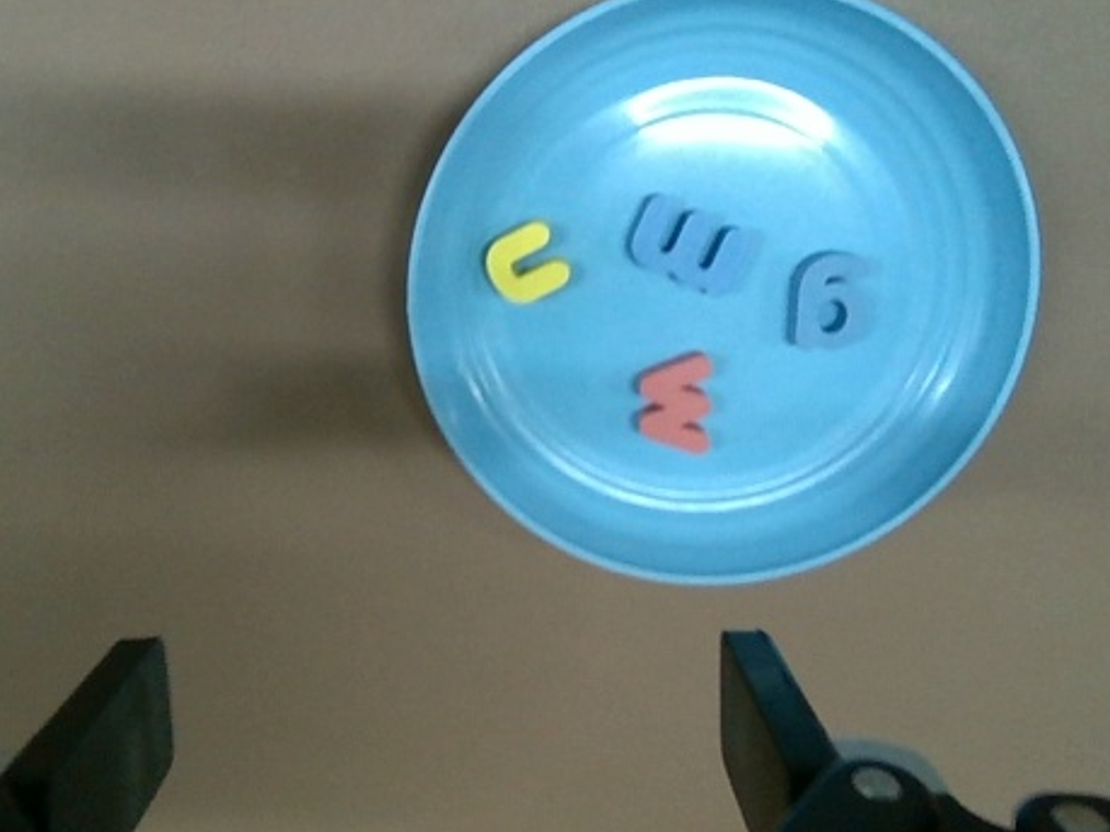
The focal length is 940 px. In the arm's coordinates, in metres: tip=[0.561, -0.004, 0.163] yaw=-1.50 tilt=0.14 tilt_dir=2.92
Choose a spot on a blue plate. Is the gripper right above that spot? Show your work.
Blue plate: pixel (726, 284)
Where the gripper would land: (489, 372)
Offset right in the image ≈ 0.078 m
Offset up in the image ≈ 0.030 m
Image right, in the arm's axes = (cos(yaw), sin(yaw)) = (cos(-1.50), sin(-1.50)) = (0.071, -0.997)
Image up, in the arm's axes = (-sin(yaw), cos(yaw)) = (0.997, 0.071)
Move = offset right · image right + offset up · image up = 0.078 · (0.071, -0.997) + 0.030 · (0.997, 0.071) = (0.035, -0.076) m
Goal = tip + move = (0.561, -0.004) + (0.035, -0.076) = (0.596, -0.080) m
Distance to move = √(0.035² + (-0.076)²) = 0.084 m
Lined up (within 0.02 m)? 0.084 ≥ 0.02, so no
